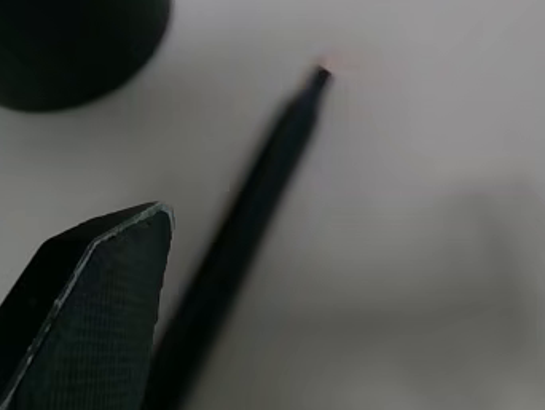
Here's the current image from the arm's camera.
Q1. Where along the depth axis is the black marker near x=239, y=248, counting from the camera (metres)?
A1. 0.141 m.

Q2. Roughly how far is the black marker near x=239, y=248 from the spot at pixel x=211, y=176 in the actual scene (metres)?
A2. 0.022 m.

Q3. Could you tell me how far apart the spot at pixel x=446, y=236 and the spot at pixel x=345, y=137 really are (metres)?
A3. 0.035 m.

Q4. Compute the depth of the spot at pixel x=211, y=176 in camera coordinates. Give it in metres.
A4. 0.153 m.

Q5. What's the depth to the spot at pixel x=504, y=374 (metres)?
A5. 0.116 m.

